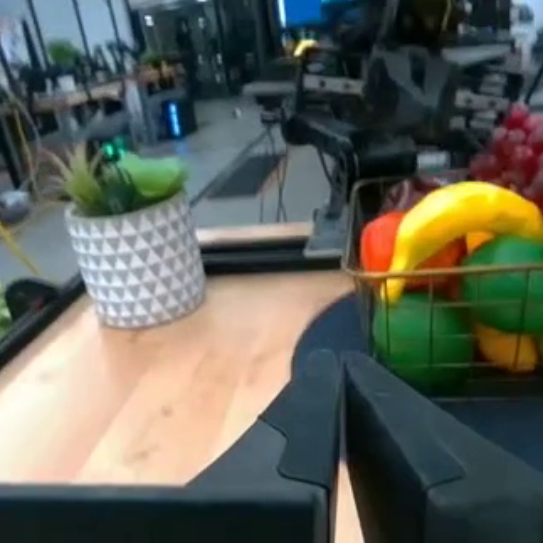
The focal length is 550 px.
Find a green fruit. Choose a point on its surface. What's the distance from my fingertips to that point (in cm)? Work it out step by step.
Where the fingertips would meet: at (333, 383), depth ≈ 11.0 cm
Green fruit: at (426, 357), depth ≈ 38.0 cm
Forward = object depth - fingertip depth = 38.0 - 11.0 = 27.0 cm
Right of the fingertips ≈ 9.0 cm
Down from the fingertips ≈ 2.9 cm
Distance = √(forward² + right² + down²) = √(27.0² + 9.0² + 2.9²) = 28.6 cm
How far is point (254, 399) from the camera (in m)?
0.447
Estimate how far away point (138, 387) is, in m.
0.481
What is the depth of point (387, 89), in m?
0.427
